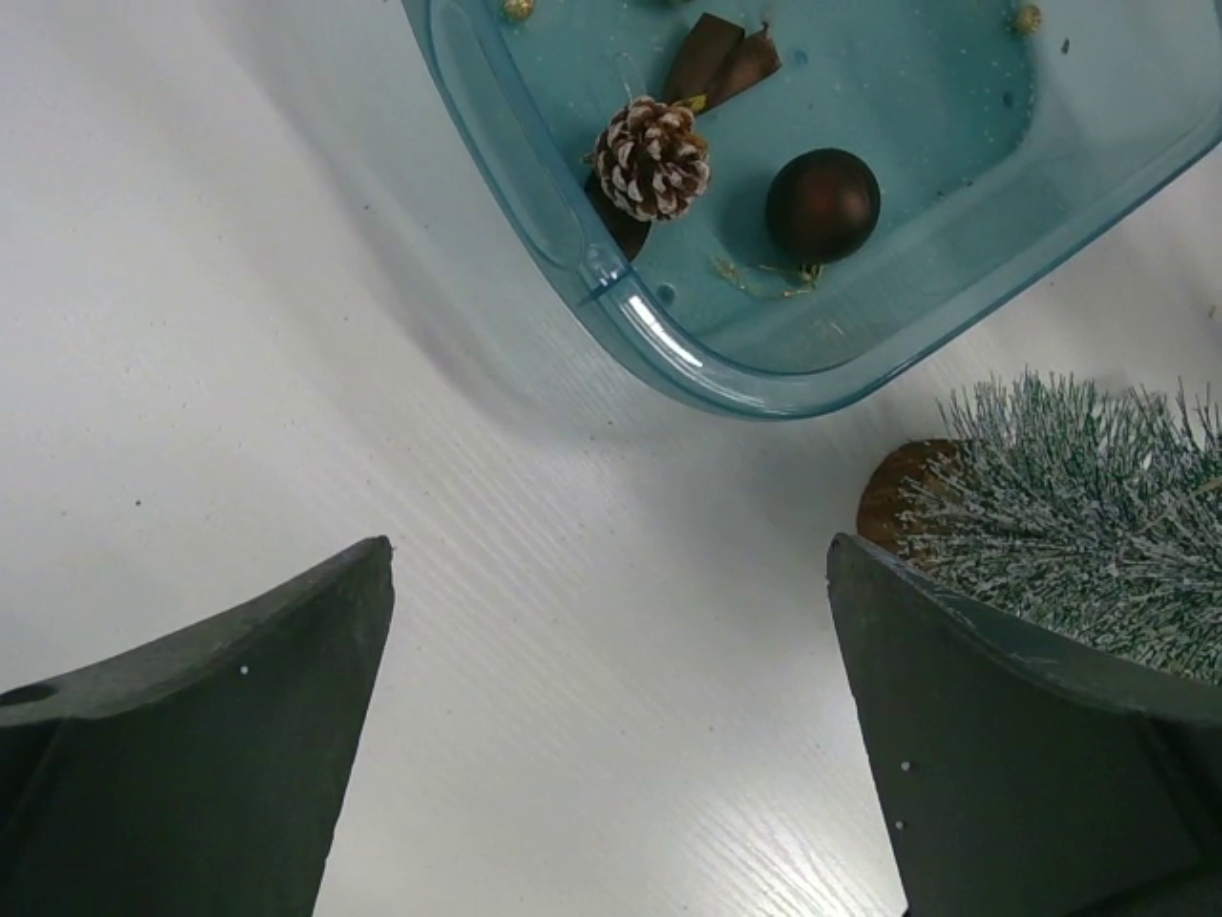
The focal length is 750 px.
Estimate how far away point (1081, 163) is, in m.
0.390
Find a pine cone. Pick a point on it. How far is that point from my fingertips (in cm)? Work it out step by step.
Where the fingertips would meet: at (608, 553), depth ≈ 14.9 cm
Pine cone: at (652, 161), depth ≈ 27.9 cm
Ahead = object depth − fingertip depth = 27.9 − 14.9 = 13.0 cm
Right of the fingertips ≈ 1.5 cm
Down from the fingertips ≈ -13.1 cm
Straight-line distance = √(ahead² + right² + down²) = √(13.0² + 1.5² + (-13.1)²) = 18.5 cm
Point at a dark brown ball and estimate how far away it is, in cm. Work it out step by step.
Location: (825, 199)
Edge pixels: (766, 207), (879, 207)
Apparent size = 879 − 766 = 113 px
True size ≈ 4.6 cm
Distance from the camera = focal length × true size / apparent size = 750 × 4.6 / 113 = 30.5 cm
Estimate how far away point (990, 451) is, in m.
0.294
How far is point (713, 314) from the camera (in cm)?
32.7
